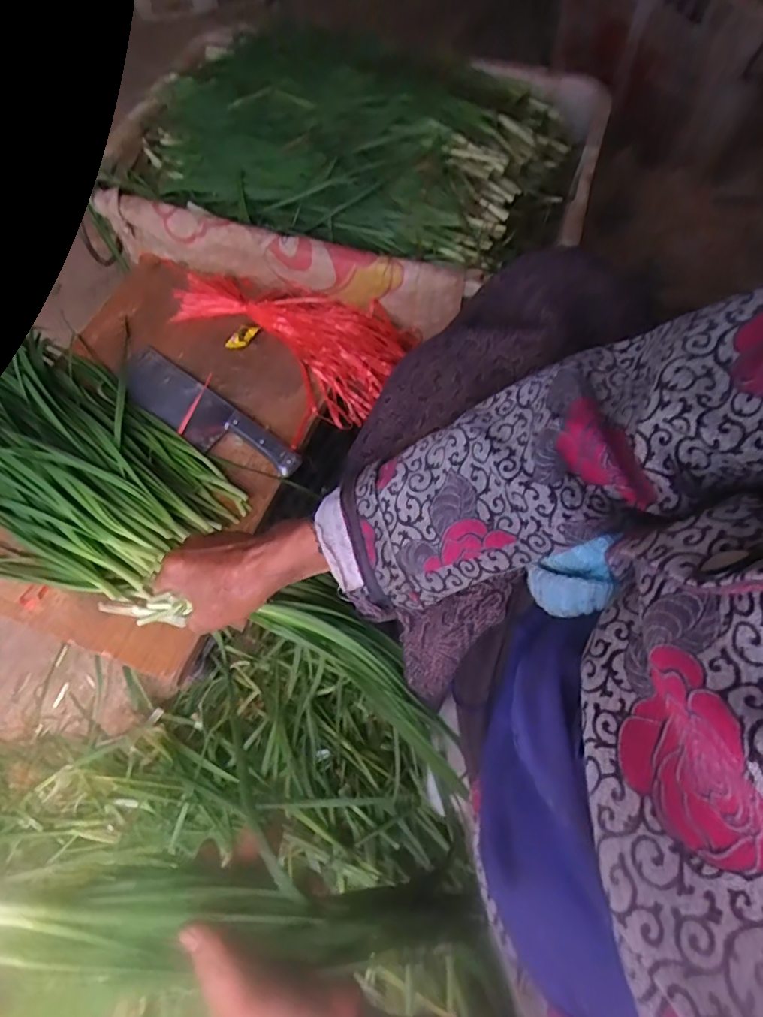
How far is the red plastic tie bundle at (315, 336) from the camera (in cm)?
73.5
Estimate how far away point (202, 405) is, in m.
0.665
